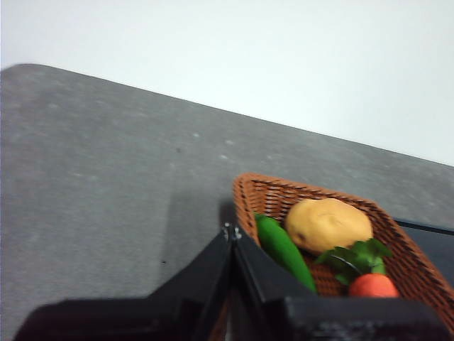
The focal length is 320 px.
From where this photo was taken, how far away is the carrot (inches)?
11.1 inches
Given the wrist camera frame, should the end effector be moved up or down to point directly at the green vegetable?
Down
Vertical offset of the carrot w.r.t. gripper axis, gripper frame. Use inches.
4.7 inches down
